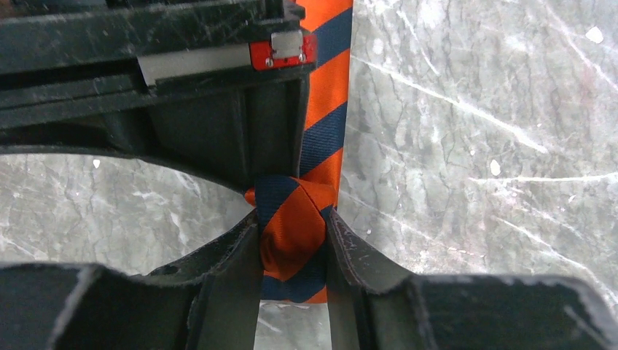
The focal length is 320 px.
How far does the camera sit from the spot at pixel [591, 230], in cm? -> 17.7
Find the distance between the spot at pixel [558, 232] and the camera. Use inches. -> 6.9
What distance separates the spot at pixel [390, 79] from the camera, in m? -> 0.186
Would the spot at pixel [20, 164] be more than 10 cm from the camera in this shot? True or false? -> True
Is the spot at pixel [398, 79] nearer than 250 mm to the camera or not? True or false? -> True
